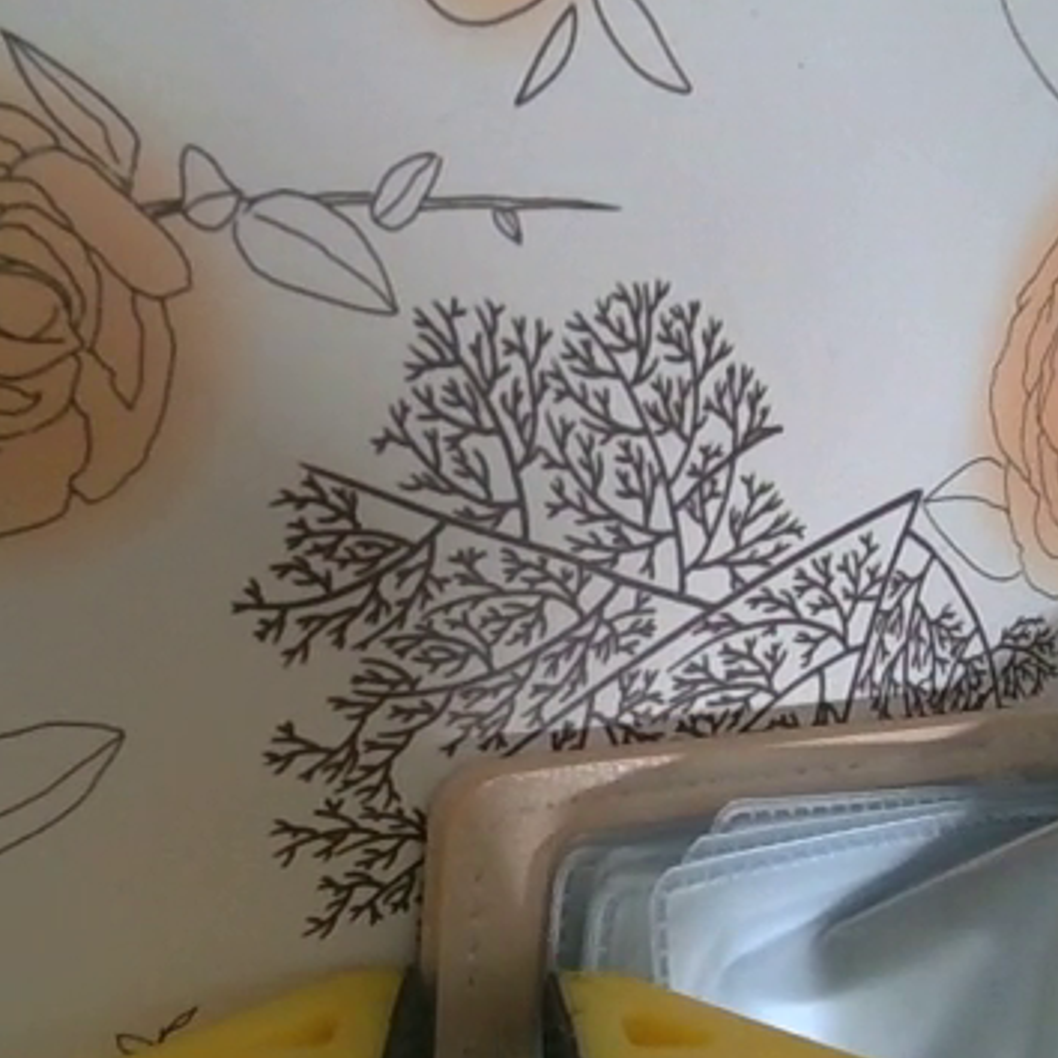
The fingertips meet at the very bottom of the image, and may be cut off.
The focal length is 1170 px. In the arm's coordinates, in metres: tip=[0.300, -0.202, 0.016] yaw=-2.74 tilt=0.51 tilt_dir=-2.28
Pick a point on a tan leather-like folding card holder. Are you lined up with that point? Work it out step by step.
Tan leather-like folding card holder: pixel (497, 790)
Where the gripper would land: (482, 1020)
Error right in the image: about 0.003 m
Error up in the image: about 0.019 m
Image right, in the arm's axes = (cos(yaw), sin(yaw)) = (cos(-2.74), sin(-2.74)) = (-0.920, -0.391)
Image up, in the arm's axes = (-sin(yaw), cos(yaw)) = (0.391, -0.920)
Move = error right * image right + error up * image up = 0.003 * (-0.920, -0.391) + 0.019 * (0.391, -0.920) = (0.005, -0.019) m
Target = tip + move = (0.300, -0.202) + (0.005, -0.019) = (0.305, -0.221) m
Length of the move = sqrt(0.005^2 + (-0.019)^2) = 0.01965 m
Lined up (within 0.02 m)? 0.01965 < 0.02, so yes
